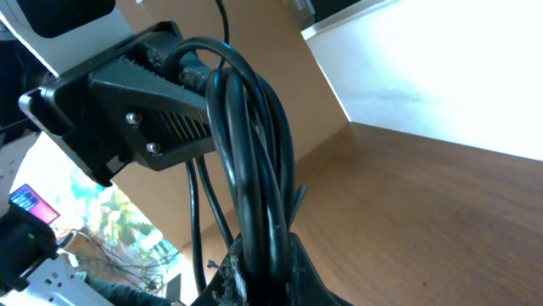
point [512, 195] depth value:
18.8 in
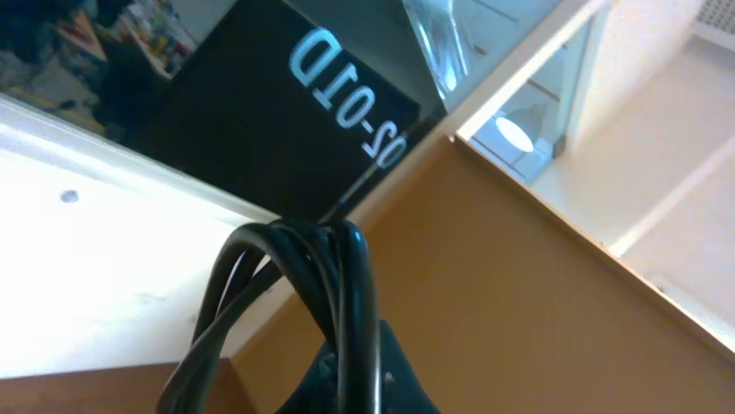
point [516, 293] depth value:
28.7 in
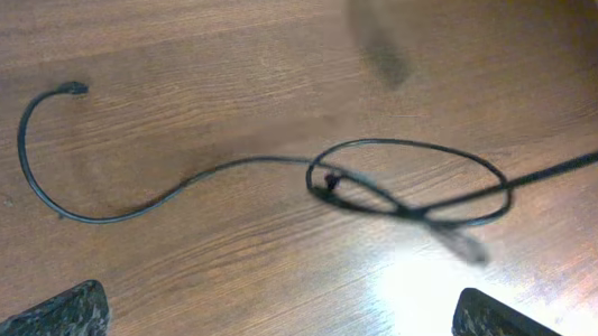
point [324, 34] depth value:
19.8 in
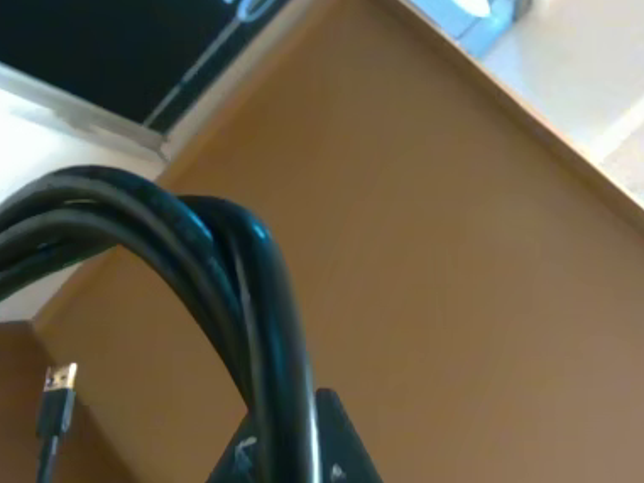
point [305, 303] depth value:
31.7 in
